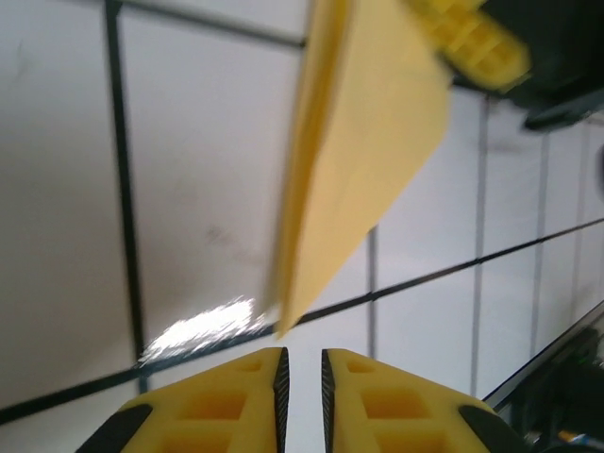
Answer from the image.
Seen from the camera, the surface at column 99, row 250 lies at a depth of 9.8 cm.
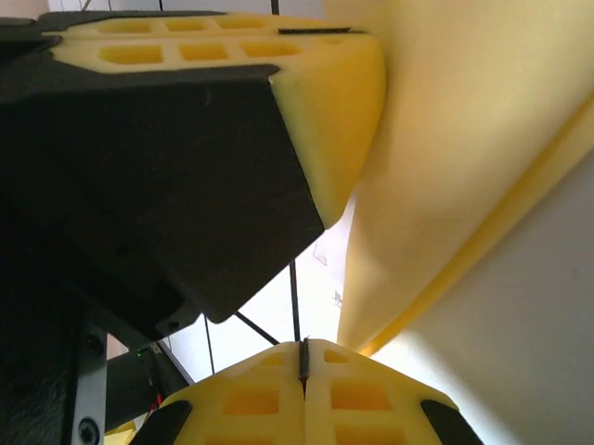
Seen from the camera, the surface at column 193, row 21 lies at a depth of 8.2 cm.
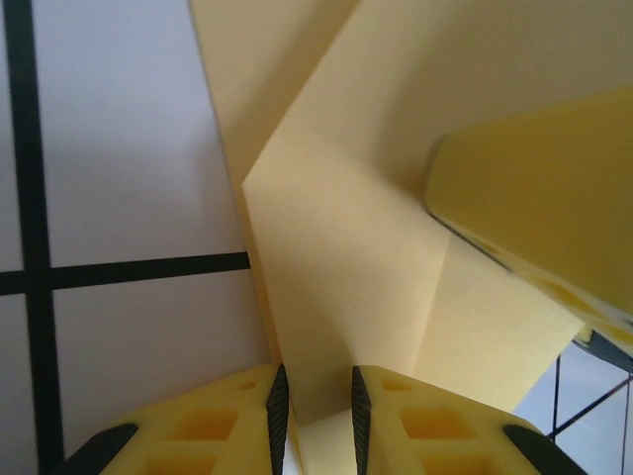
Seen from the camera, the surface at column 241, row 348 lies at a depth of 9.1 cm.
